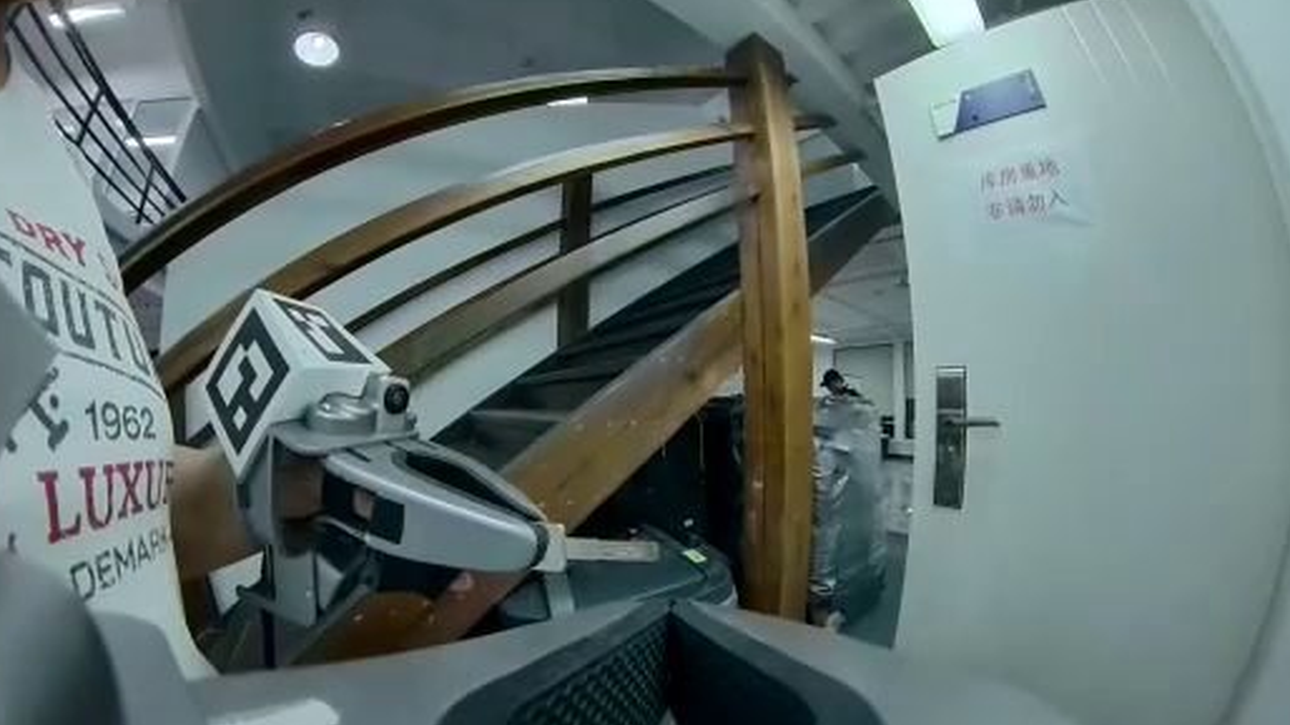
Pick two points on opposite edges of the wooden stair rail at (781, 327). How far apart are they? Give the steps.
Physical span ≈ 19.6 cm
Edge pixels: (744, 329), (809, 327)
Span in pixels = √((809 - 744)² + (329 - 327)²) = 65 px
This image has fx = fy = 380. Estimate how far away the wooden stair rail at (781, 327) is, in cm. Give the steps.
Depth = focal length × physical span / span in pixels = 380 × 19.6 / 65 = 114.6 cm
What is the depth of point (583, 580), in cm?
75.4
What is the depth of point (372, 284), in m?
1.38
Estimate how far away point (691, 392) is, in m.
1.00
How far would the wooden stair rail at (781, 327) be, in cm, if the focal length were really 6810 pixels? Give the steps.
Depth = focal length × physical span / span in pixels = 6810 × 19.6 / 65 = 2053.5 cm
